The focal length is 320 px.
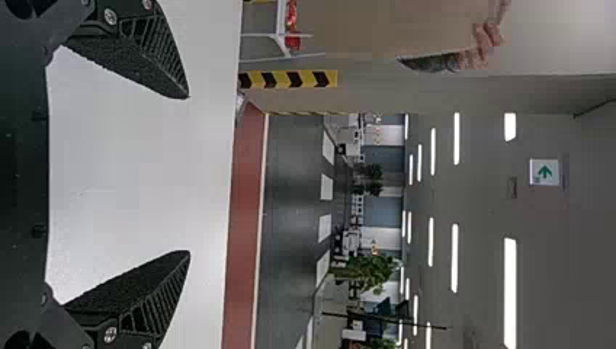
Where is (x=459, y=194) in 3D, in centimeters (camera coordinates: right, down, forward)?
(279.0, 39.8, 596.1)

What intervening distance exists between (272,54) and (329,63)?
1.356 feet

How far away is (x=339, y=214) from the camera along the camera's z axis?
31.437 ft

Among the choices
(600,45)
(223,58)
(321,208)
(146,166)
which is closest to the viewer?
(146,166)

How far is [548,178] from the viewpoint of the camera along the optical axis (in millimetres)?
2704

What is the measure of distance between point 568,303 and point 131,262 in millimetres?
3397

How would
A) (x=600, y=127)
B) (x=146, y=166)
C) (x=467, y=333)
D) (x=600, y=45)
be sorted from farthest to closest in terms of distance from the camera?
(x=467, y=333), (x=600, y=127), (x=600, y=45), (x=146, y=166)

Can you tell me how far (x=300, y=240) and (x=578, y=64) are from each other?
3838 mm

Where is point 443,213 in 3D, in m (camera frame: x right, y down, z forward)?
(2.976, 0.906, 7.140)

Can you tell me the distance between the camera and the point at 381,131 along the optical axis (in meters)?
10.048

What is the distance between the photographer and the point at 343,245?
9358mm

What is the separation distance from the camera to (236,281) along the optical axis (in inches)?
100.49

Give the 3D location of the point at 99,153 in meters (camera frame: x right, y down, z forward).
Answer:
(-0.202, -0.019, 0.296)

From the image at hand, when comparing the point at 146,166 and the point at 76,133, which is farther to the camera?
the point at 146,166

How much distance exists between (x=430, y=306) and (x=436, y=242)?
5.172 feet

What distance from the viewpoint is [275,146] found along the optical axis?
3483mm

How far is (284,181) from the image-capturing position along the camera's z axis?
12.719 ft

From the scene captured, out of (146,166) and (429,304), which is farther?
(429,304)

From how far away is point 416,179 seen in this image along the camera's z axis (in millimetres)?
9234

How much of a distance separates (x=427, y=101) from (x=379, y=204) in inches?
296.71

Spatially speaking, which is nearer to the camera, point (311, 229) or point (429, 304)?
point (311, 229)

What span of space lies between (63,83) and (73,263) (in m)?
0.155

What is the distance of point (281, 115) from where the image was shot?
3665 mm
